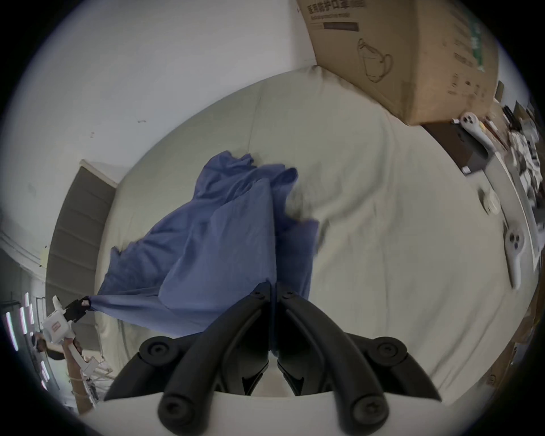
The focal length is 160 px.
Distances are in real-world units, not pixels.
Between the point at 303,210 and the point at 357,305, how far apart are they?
0.154 m

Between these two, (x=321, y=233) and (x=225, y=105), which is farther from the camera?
(x=225, y=105)

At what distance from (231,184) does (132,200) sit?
558 mm

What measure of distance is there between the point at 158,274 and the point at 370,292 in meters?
0.398

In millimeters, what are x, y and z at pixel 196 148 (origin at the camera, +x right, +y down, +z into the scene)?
(-241, -219, 442)

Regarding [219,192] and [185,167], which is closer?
[219,192]

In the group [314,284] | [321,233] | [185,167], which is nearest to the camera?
[314,284]

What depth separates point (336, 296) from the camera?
178mm

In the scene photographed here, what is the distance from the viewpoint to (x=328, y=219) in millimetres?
221

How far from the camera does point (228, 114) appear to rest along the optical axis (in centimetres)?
47.3

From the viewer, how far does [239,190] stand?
0.279 meters

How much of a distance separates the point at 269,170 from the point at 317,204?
11.0 centimetres

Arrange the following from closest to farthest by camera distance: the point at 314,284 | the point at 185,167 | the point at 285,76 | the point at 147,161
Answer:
the point at 314,284, the point at 185,167, the point at 285,76, the point at 147,161

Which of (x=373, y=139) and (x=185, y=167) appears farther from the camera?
(x=185, y=167)

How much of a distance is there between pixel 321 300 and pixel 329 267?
4.4cm

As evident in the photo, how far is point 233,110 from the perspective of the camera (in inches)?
18.73

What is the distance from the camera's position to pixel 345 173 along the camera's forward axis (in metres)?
0.241

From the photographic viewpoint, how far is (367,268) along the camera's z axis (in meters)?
0.178

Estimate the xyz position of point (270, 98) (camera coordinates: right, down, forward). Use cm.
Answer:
(-0.5, -38.8, 43.1)

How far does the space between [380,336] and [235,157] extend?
0.420m

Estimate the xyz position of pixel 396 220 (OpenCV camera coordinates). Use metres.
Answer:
(0.175, 0.003, 0.185)

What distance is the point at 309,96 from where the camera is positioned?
375 millimetres

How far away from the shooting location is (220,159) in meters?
0.324
